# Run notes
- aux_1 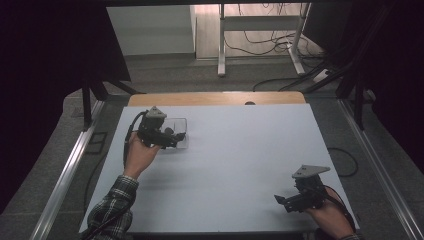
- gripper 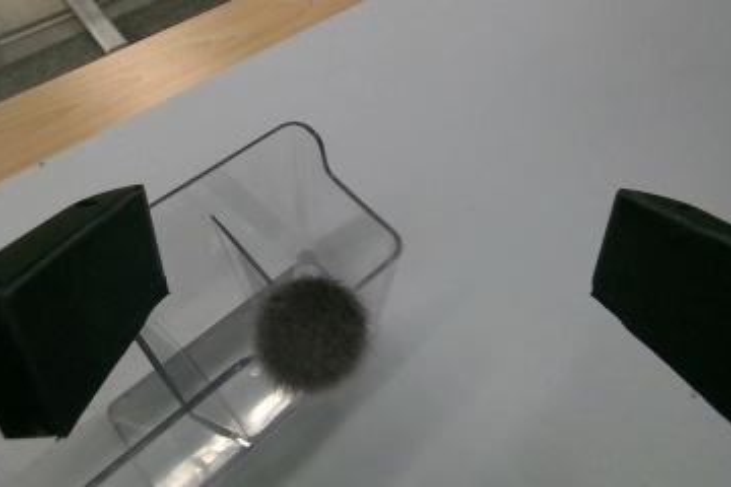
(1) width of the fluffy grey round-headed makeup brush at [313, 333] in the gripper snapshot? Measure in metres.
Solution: Approx. 0.025 meters
